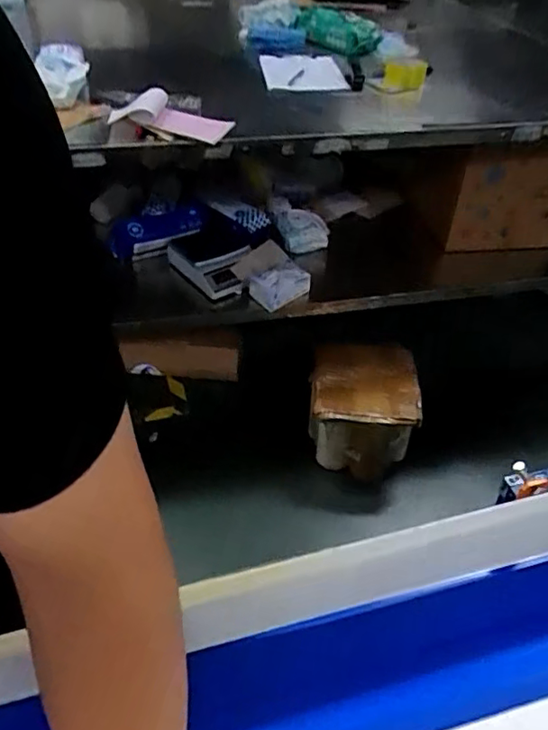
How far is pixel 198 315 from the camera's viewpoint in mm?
1515

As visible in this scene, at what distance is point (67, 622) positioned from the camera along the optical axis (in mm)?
313

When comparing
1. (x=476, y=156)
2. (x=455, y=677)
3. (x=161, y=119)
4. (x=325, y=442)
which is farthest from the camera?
(x=325, y=442)

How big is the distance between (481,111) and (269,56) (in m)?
0.483

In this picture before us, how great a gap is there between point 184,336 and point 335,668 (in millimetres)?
1265

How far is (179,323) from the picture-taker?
1.596m

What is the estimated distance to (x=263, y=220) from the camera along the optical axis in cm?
157.2

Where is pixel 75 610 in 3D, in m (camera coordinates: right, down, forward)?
(-0.106, 0.131, 0.310)

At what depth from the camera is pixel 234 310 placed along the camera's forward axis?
4.853 feet

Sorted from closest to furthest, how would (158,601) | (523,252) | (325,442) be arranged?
1. (158,601)
2. (325,442)
3. (523,252)

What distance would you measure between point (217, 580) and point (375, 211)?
145.0cm

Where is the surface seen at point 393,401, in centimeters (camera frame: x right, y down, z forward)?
(28.9, 8.8, 140.5)

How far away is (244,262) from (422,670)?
109.7 centimetres

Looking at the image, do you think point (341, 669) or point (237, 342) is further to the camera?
point (237, 342)

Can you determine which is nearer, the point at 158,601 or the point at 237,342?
the point at 158,601

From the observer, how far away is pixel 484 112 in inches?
47.83

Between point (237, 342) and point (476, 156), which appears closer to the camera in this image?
point (476, 156)

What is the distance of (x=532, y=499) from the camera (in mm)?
475

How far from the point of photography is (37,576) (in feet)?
0.990

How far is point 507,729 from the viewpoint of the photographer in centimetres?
44.1

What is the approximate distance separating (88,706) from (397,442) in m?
1.218

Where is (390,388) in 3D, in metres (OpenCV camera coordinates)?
(0.290, 0.059, 1.442)
